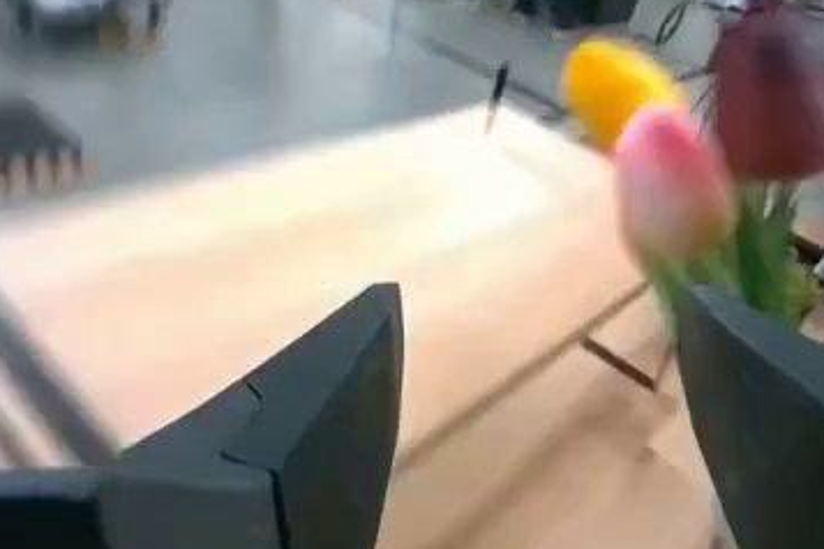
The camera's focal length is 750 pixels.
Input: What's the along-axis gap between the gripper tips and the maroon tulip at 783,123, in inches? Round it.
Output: 3
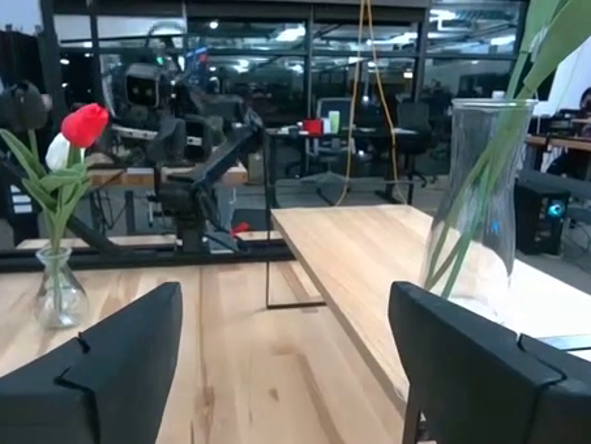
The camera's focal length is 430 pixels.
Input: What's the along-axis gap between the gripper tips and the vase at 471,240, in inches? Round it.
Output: 6
